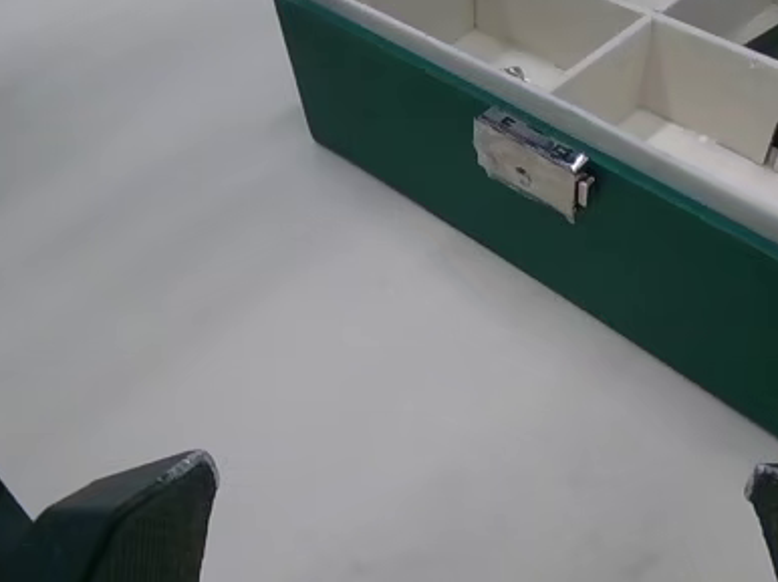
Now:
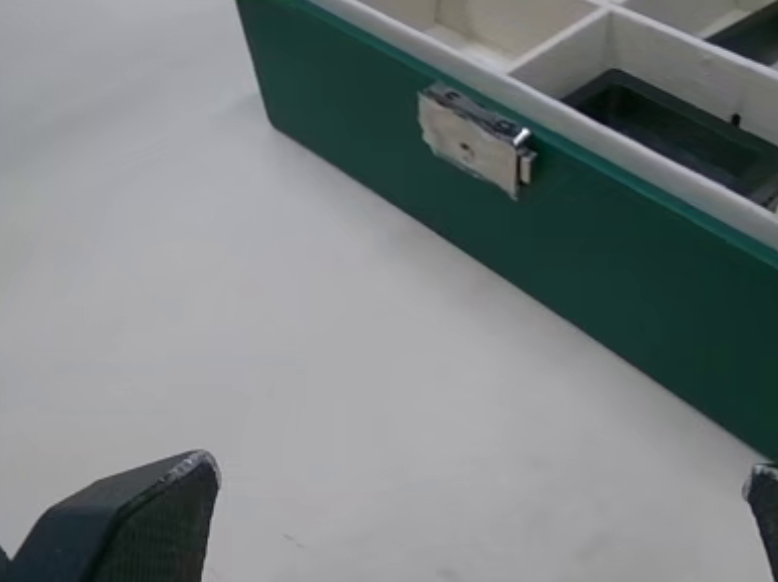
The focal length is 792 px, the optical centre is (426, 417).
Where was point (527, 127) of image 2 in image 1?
[584, 153]
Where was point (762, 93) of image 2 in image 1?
out of view
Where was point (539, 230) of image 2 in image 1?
[594, 249]
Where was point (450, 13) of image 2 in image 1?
[487, 19]
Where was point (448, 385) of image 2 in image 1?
[509, 405]
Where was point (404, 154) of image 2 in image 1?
[455, 174]
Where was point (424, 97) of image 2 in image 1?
[479, 123]
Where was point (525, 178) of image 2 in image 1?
[582, 201]
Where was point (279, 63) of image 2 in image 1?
[323, 81]
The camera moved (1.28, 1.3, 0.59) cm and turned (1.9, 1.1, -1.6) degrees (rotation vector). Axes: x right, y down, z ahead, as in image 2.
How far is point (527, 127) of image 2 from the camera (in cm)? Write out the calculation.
In image 1: (584, 153)
Lens distortion: small
Corrected for the turn = (584, 153) rotated by (-1.9, -1.1, 1.6) degrees = (574, 187)
Parallax in y = 187 - 127 = 60 px
Pixels from centre = 187 - 417 = -230 px
Depth = (focal length * move down - pixels from centre * move ahead) / parallax = (792 * 1.3 - (-230) * 0.59) / 60 = (1029.6 - (-135.7)) / 60 = 1165.3 / 60 = 19.4 cm
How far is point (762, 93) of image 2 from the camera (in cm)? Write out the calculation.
In image 1: out of view, so can't triangulate
Depth ~ 22.7 cm
